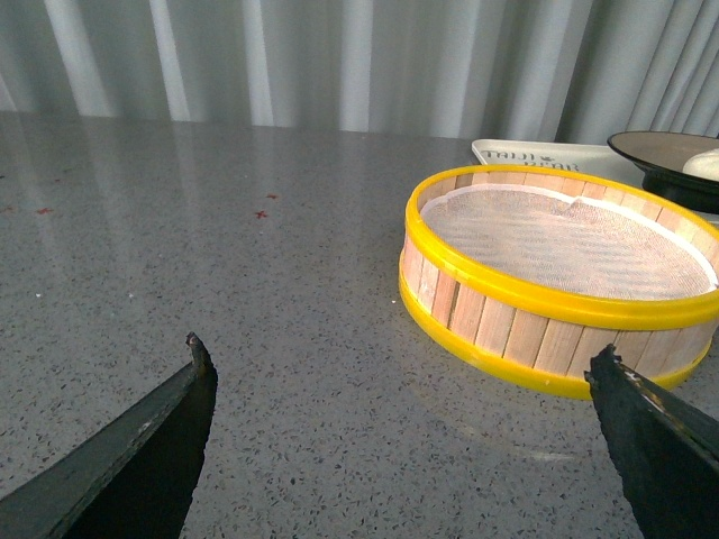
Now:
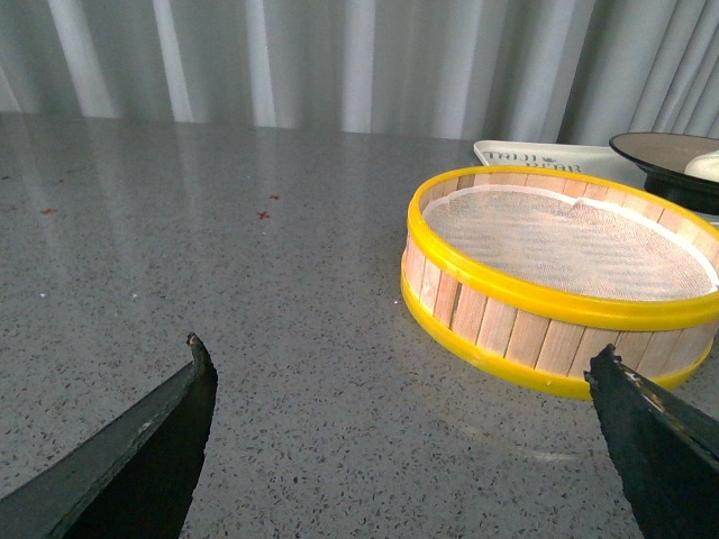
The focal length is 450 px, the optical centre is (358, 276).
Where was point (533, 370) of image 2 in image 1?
[531, 369]
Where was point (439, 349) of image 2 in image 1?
[437, 349]
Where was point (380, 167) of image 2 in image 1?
[378, 166]
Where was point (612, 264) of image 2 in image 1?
[611, 263]
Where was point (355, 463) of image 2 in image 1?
[353, 464]
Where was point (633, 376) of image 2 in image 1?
on the gripper
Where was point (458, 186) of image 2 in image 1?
[456, 185]
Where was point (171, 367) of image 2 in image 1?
[168, 368]
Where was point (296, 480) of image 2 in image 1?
[293, 481]
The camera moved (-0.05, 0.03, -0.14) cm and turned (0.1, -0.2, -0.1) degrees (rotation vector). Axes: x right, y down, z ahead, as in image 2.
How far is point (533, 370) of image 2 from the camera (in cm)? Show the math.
Same point in image 1: (531, 369)
Lens distortion: small
Corrected for the turn = (531, 369) rotated by (-0.1, 0.2, 0.1) degrees = (533, 370)
Parallax in x = 533 - 533 = 0 px, too small to triangulate
Depth ≈ 25.7 cm
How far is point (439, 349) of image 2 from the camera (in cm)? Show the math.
Same point in image 1: (437, 349)
Lens distortion: small
Corrected for the turn = (437, 349) rotated by (-0.1, 0.2, 0.1) degrees = (439, 350)
Parallax in y = 350 - 349 = 1 px, too small to triangulate
Depth ≈ 28.9 cm
